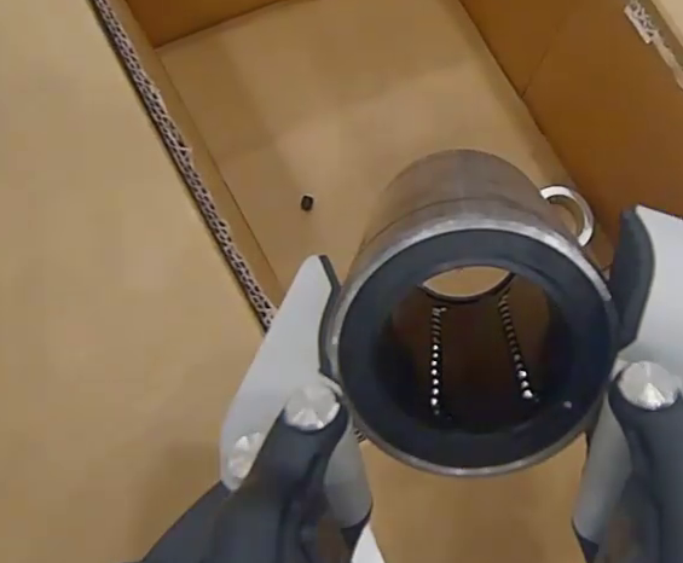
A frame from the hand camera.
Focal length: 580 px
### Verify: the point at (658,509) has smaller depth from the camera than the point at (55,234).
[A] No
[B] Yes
[B]

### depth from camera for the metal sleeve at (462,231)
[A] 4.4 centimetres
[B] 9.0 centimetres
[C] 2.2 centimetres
[B]

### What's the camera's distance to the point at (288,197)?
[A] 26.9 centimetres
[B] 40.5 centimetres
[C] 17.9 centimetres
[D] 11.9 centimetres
[B]

